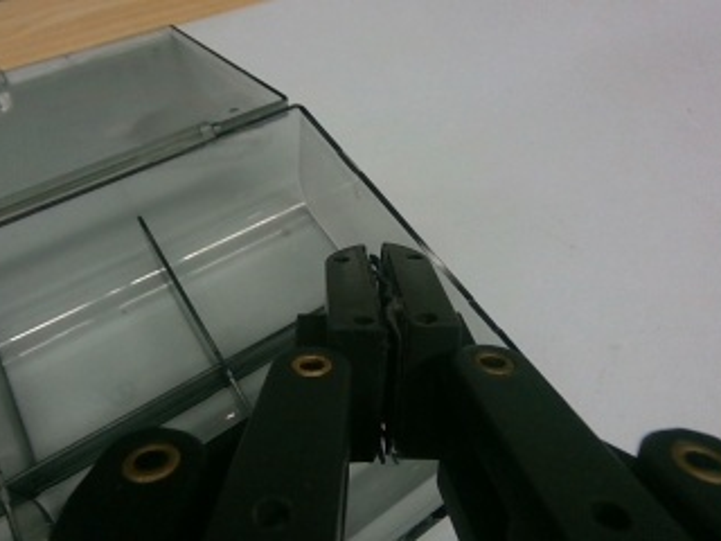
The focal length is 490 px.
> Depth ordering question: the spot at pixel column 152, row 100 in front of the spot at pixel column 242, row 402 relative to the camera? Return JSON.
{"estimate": false}
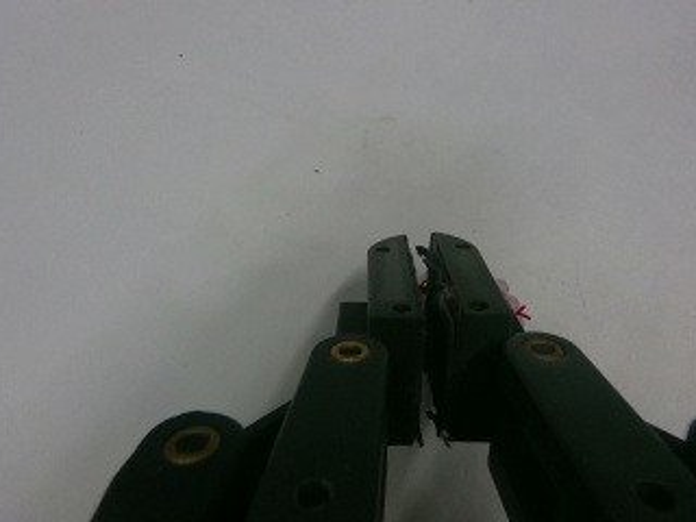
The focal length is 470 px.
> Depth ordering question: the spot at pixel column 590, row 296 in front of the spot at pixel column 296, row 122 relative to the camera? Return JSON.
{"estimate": true}
